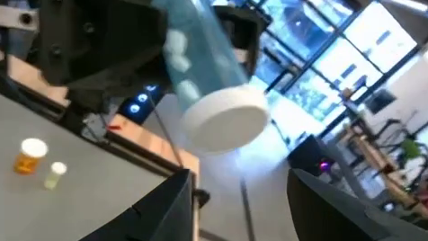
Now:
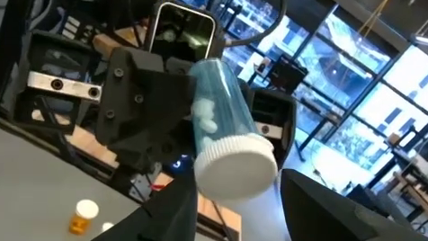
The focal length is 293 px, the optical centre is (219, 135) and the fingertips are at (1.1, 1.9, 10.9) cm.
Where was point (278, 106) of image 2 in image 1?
[240, 26]
